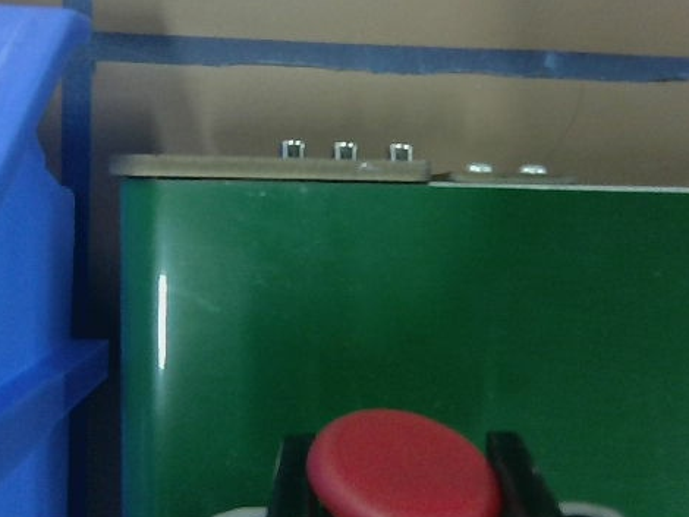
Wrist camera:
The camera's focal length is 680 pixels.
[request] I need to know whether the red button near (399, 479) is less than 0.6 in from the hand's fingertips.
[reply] No
